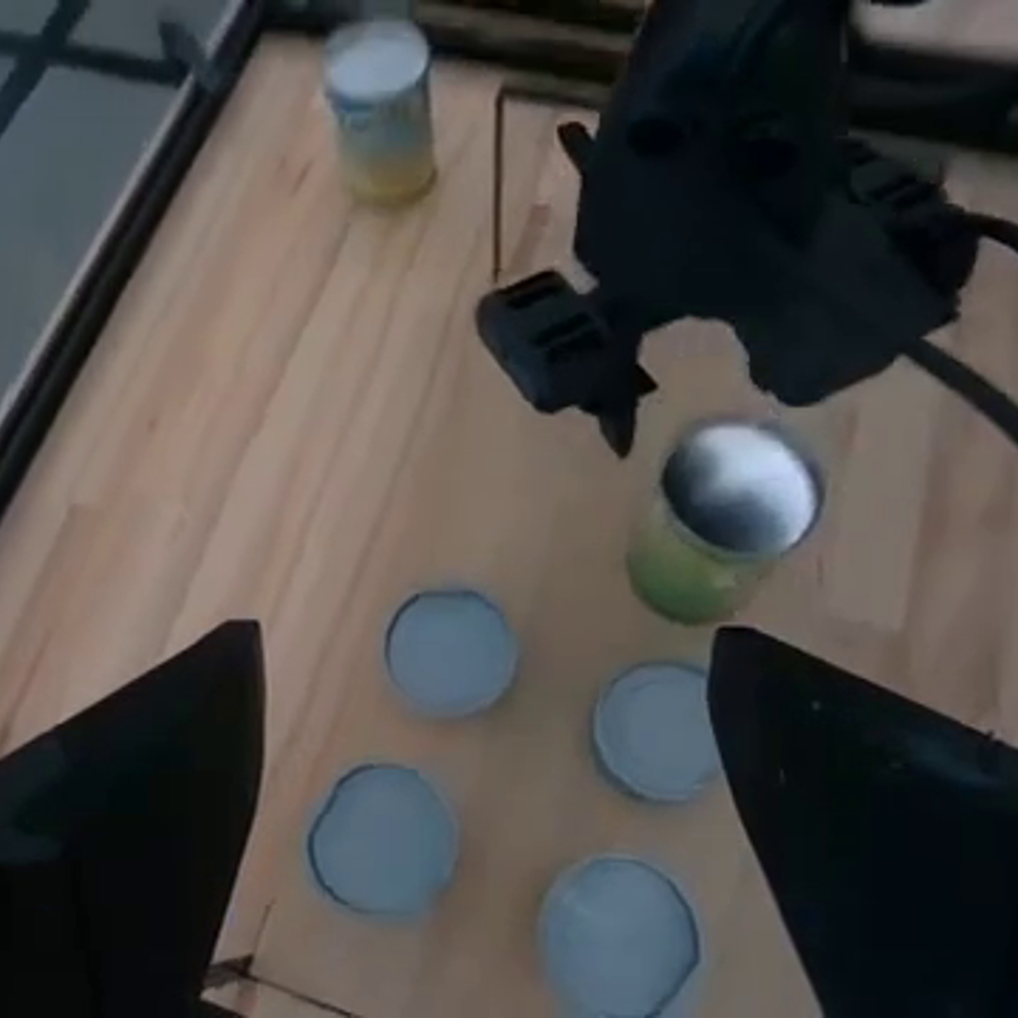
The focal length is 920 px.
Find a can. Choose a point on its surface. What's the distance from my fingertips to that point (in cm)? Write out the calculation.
Where the fingertips would meet: pixel (509, 677), depth ≈ 11.0 cm
Can: pixel (736, 499), depth ≈ 37.2 cm
Forward = object depth - fingertip depth = 37.2 - 11.0 = 26.2 cm
Right of the fingertips ≈ 11.7 cm
Down from the fingertips ≈ -2.7 cm
Straight-line distance = sqrt(forward^2 + right^2 + down^2) = sqrt(26.2^2 + 11.7^2 + (-2.7)^2) = 28.8 cm
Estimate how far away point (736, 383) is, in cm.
55.6
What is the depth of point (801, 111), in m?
0.220
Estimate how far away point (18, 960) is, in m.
0.052
